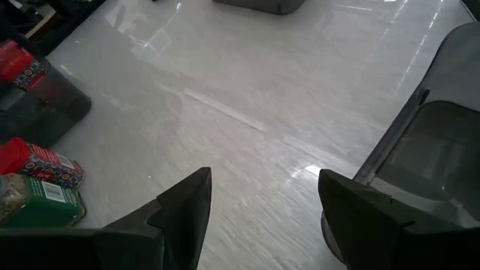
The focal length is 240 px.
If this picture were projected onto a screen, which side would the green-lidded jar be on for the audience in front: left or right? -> left
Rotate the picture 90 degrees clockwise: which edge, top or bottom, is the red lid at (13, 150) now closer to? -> top
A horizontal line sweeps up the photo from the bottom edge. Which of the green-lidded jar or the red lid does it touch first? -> the green-lidded jar
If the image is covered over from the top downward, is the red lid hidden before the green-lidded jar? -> yes
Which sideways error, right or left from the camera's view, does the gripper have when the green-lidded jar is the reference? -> right
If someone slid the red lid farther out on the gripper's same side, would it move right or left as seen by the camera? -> left
